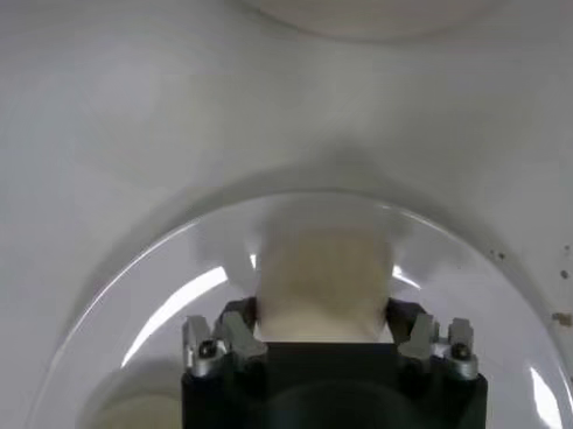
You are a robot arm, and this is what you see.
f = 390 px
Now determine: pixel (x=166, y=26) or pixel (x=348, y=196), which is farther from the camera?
pixel (x=166, y=26)
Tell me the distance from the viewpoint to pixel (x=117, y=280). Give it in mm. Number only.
230
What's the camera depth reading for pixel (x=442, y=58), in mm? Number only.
264
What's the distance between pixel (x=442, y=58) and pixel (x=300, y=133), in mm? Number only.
113
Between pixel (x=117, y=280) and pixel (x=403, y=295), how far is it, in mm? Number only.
173
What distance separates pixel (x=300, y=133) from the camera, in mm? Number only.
258
